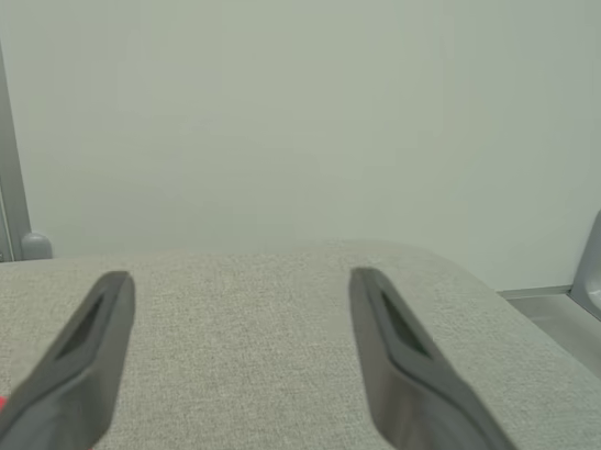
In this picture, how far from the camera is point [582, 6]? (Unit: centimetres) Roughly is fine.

83 cm

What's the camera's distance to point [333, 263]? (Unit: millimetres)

471 mm

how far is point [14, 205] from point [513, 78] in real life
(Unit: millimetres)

744 mm

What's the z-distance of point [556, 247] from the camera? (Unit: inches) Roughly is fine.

40 in

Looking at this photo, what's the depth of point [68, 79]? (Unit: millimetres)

667 mm

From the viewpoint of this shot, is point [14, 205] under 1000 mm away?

Yes

